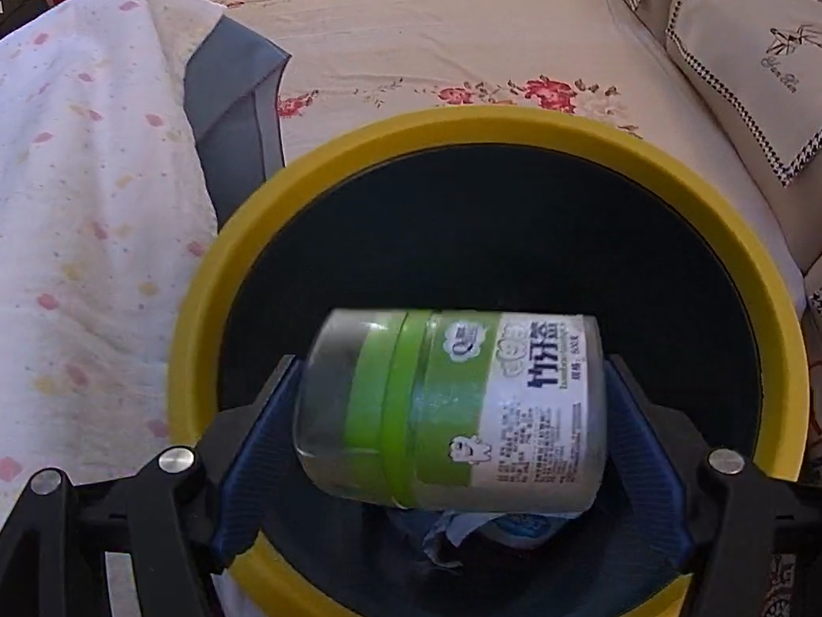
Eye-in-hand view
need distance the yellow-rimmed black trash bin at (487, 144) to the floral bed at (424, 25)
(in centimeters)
The real-world distance between the yellow-rimmed black trash bin at (487, 144) and the floral bed at (424, 25) is approximately 115.3 cm.
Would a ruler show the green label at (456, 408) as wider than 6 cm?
no
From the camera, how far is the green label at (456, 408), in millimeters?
The camera sees the green label at (456, 408) at a depth of 96 mm.
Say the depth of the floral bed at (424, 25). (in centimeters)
The floral bed at (424, 25) is at a depth of 123.7 cm.
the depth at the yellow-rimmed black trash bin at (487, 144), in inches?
Looking through the camera, the yellow-rimmed black trash bin at (487, 144) is about 8.8 in away.
